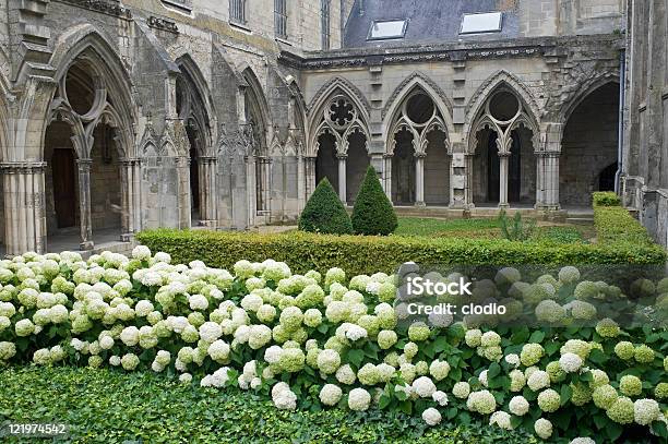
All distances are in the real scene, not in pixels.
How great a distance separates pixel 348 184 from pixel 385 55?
5.73m

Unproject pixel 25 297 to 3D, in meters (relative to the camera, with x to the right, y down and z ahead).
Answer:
(-2.47, 0.60, 5.43)

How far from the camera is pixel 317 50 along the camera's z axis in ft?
70.3

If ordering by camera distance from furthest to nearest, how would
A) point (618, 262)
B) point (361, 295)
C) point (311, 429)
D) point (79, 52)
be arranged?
point (79, 52), point (618, 262), point (361, 295), point (311, 429)

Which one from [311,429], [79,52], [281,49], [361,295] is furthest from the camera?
[281,49]

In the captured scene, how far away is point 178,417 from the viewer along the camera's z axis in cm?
414

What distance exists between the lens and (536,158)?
21.6m

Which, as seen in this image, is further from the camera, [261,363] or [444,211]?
[444,211]

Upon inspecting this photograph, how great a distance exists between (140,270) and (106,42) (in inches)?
315

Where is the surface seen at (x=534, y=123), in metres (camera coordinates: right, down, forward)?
(5.72, -2.81, 19.34)

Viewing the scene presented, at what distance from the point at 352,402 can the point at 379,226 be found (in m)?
8.89

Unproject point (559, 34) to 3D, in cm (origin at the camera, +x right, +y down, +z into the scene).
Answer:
(676, -563, 2030)

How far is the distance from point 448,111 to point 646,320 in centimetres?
1667

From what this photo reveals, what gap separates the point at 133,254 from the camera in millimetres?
6133

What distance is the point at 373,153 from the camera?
2067 centimetres

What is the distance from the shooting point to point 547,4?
20219mm

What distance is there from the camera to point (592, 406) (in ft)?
12.0

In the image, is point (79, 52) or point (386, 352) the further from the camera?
point (79, 52)

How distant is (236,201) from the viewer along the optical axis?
16.0 meters

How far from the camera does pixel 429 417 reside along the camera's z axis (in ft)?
12.9

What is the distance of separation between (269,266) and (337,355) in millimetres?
1519

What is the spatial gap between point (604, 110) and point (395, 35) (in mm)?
7262

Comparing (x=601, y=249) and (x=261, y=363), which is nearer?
(x=261, y=363)
